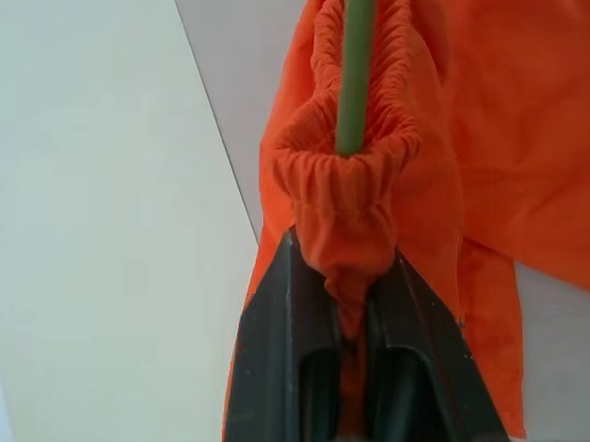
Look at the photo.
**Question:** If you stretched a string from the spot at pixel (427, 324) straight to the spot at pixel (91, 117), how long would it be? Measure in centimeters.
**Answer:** 42.7 cm

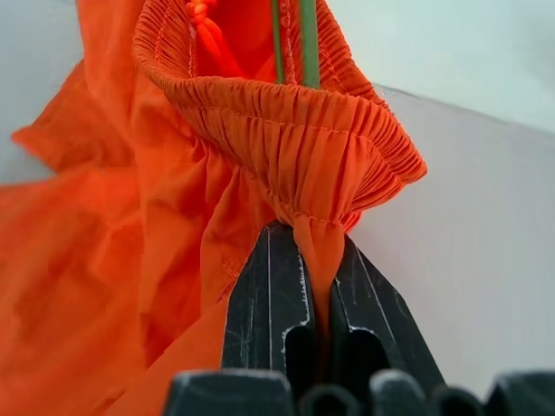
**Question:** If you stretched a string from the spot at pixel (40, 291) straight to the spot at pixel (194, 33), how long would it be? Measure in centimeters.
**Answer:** 17.4 cm

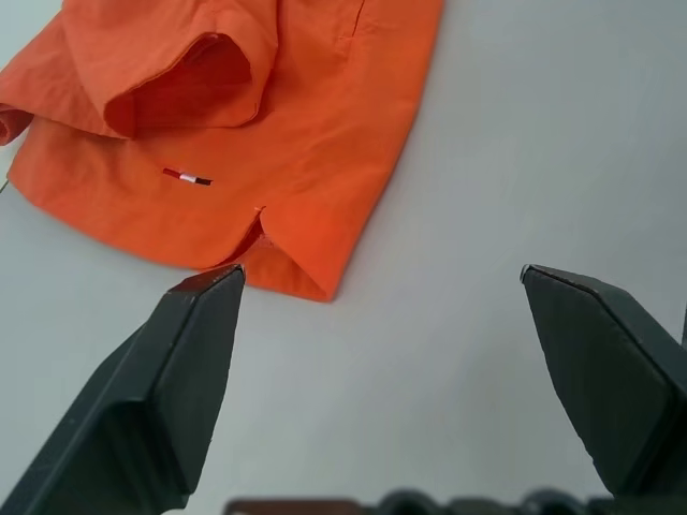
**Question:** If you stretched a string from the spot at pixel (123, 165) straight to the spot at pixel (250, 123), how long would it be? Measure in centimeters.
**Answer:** 8.6 cm

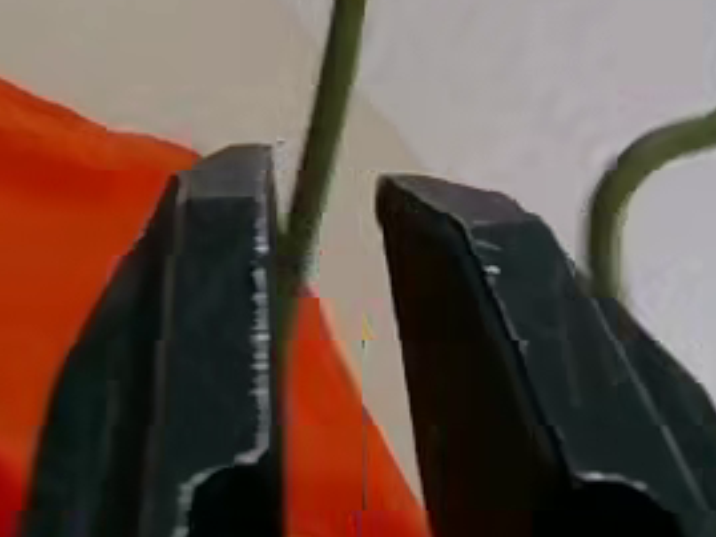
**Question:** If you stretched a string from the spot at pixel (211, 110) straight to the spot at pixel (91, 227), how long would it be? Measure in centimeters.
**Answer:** 15.9 cm

